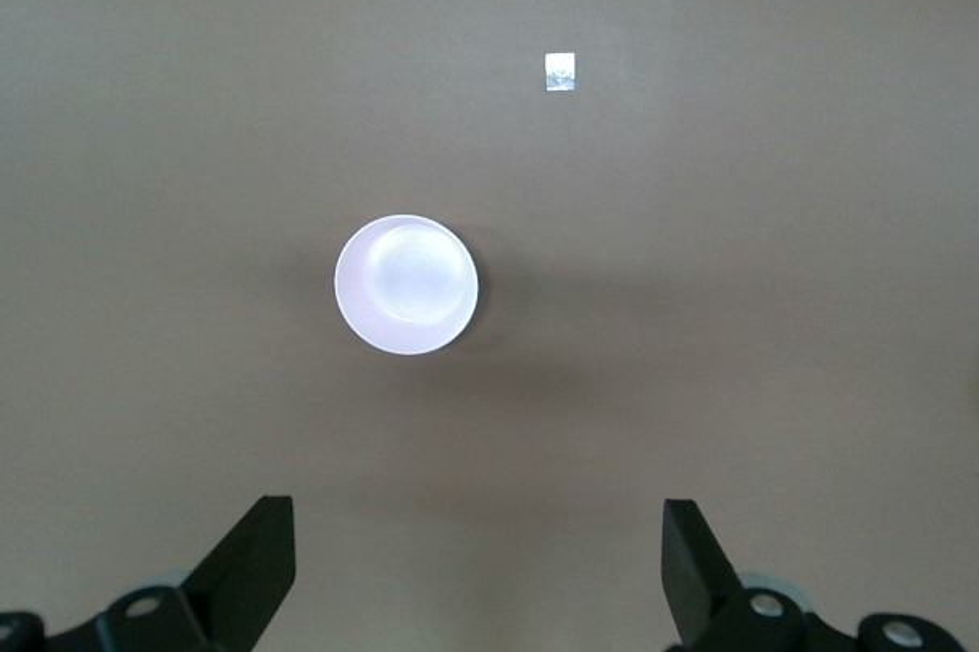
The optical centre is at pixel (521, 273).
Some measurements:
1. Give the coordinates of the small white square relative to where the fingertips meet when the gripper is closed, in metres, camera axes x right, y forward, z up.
(0.044, 0.366, 0.240)
